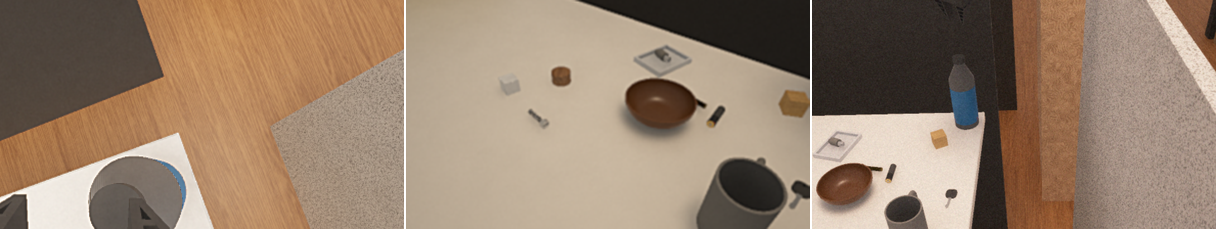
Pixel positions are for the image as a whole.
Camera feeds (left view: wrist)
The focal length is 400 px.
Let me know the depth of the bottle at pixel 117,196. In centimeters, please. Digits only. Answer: 20.4
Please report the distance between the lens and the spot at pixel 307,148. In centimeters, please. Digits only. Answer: 102.3
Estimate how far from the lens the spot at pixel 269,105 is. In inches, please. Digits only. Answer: 53.2
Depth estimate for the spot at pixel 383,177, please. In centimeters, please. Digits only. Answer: 67.8
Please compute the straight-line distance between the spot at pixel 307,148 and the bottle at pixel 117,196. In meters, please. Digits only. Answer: 0.867
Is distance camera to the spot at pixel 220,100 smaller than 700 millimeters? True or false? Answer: False
